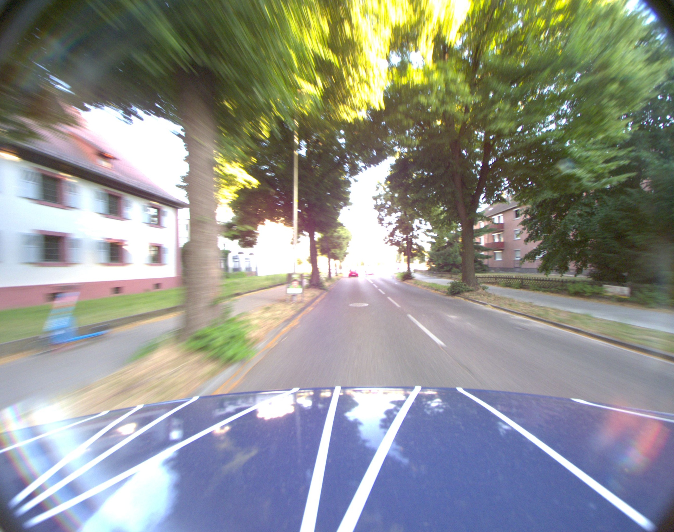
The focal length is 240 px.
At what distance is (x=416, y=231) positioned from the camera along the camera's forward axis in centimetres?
2555

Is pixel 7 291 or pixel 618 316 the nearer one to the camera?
pixel 618 316

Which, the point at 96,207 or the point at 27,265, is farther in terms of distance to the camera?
the point at 96,207

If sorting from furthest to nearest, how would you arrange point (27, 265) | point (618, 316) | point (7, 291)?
1. point (27, 265)
2. point (7, 291)
3. point (618, 316)

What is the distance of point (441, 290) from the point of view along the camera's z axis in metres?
14.4

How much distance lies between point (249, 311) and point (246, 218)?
621cm

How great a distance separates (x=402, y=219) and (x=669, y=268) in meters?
15.2

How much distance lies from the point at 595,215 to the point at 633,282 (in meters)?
4.93

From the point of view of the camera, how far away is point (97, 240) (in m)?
13.9

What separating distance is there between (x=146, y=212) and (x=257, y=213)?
931cm

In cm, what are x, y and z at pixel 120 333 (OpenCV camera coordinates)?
(-547, 164, 596)

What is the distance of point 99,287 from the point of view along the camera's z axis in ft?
45.8

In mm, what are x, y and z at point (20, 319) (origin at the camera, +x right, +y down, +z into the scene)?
(-10173, 1617, 7571)

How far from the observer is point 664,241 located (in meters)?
8.86

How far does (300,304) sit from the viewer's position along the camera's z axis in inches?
404

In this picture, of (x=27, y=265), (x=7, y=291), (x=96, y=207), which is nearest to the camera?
(x=7, y=291)

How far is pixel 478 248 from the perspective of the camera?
33793 mm

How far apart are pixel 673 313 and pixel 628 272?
3.50 metres

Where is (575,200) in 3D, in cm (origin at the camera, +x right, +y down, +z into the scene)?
(1456, -417, 1456)

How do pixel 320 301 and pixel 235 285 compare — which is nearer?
pixel 320 301

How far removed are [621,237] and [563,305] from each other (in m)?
4.50

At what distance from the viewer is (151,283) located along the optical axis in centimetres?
1758

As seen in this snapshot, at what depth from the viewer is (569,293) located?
10.4 m
